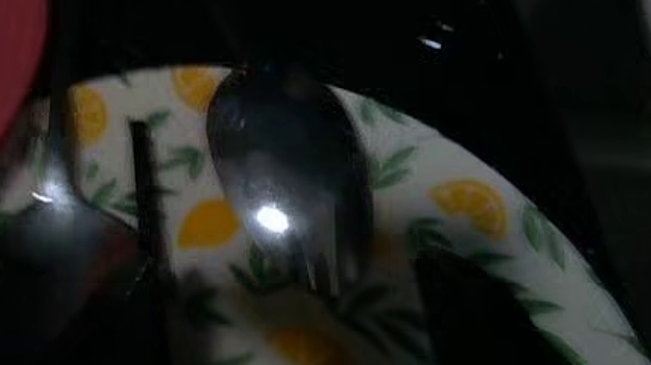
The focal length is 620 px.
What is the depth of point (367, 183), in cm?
16.4
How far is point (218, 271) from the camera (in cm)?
15.0
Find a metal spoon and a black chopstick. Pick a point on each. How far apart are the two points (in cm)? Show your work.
Metal spoon: at (285, 178), depth ~ 16.0 cm
Black chopstick: at (148, 238), depth ~ 15.0 cm
Gap in the image plane ~ 3.7 cm
Depth gap = 16.0 - 15.0 = 1.0 cm
Distance = sqrt(gap in the image plane**2 + depth gap**2) = sqrt(3.7**2 + 1.0**2) = 3.8 cm
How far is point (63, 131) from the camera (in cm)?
16.3
